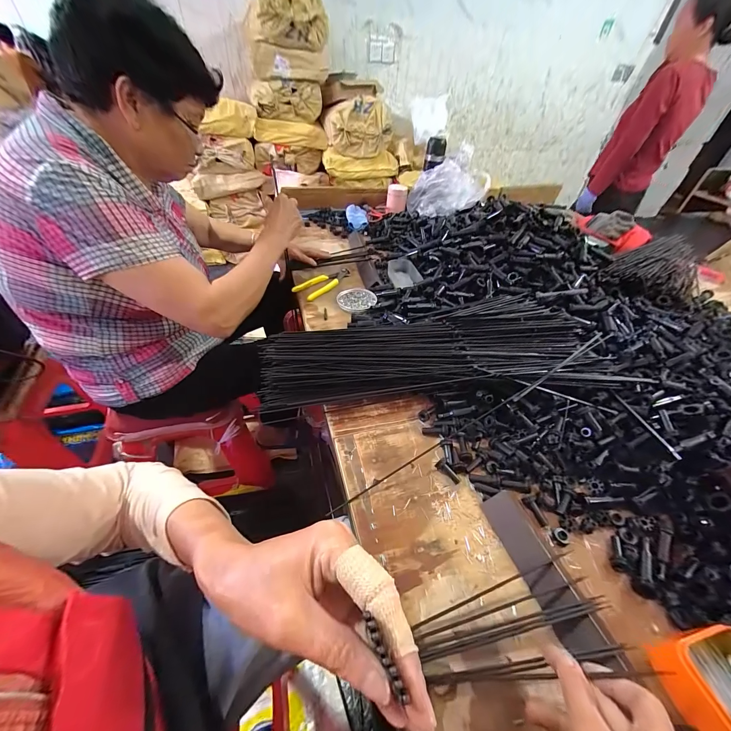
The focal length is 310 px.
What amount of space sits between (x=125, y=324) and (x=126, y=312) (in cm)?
3.2

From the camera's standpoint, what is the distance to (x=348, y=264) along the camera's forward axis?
821mm

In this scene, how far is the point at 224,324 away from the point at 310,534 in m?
0.488

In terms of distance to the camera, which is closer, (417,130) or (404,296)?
(404,296)

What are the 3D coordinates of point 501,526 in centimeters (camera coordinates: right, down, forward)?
(17.0, 20.1, 38.9)

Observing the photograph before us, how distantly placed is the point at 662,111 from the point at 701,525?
1.649 meters

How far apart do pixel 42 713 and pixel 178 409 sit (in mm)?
656

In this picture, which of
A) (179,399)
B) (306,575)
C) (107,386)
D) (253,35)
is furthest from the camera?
(253,35)

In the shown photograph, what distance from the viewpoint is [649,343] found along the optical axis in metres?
0.560

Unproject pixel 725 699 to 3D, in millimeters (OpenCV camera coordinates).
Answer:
(322, 298, 278)

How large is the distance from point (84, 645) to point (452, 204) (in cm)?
112.3

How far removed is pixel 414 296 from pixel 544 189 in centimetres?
99.5

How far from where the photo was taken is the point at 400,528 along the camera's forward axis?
14.88 inches

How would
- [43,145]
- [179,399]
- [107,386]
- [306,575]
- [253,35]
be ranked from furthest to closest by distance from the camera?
[253,35] > [179,399] > [107,386] > [43,145] > [306,575]

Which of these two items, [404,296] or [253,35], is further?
[253,35]

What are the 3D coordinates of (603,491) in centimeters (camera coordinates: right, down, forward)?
(31.5, 16.6, 41.1)

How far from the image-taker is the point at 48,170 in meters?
0.441

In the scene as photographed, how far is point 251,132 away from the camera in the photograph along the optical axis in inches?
73.34

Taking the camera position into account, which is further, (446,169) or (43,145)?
(446,169)

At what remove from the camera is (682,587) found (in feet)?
1.077

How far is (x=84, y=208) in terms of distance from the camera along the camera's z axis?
460 millimetres

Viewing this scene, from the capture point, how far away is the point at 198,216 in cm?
82.5

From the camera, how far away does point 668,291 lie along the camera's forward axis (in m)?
0.704
